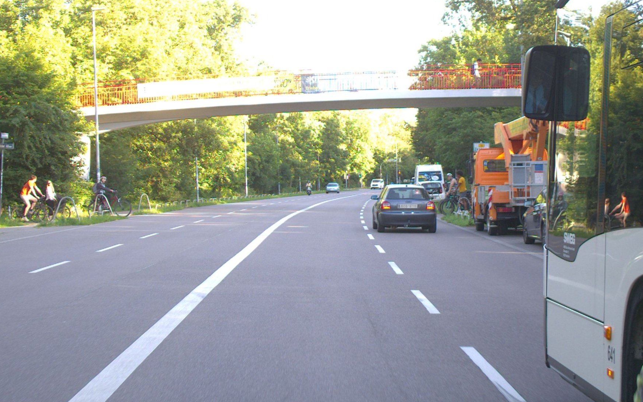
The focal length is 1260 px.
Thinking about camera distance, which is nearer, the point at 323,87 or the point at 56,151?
the point at 56,151

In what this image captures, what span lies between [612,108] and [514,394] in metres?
2.82

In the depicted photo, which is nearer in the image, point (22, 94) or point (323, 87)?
point (22, 94)

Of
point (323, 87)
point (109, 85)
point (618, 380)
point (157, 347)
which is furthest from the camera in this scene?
point (109, 85)

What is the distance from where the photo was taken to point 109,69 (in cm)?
7138

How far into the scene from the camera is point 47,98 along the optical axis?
187ft

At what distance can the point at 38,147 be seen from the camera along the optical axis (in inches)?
2194

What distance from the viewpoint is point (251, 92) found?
64.5 meters

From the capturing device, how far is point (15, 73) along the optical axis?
56977 millimetres

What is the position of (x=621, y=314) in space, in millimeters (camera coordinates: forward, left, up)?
(6503, -1541, -578)

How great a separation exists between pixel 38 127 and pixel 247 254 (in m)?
33.8

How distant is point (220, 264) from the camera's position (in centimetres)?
2220

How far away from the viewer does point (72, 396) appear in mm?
8854

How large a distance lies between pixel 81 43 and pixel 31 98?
1493cm

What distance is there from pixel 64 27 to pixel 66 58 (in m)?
17.3

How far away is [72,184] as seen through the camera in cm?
5761

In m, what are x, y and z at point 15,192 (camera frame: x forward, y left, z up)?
(57.70, 14.03, 0.39)

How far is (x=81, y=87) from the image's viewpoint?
60.7 metres

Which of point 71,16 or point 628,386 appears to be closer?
point 628,386

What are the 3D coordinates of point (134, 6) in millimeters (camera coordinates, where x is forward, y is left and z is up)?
(75614, 11247, 11634)

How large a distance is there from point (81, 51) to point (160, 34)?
602cm

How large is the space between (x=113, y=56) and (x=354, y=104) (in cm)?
1631

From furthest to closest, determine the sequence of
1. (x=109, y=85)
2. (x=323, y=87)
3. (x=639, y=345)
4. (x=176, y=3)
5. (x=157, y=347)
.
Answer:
(x=176, y=3) > (x=109, y=85) > (x=323, y=87) > (x=157, y=347) > (x=639, y=345)
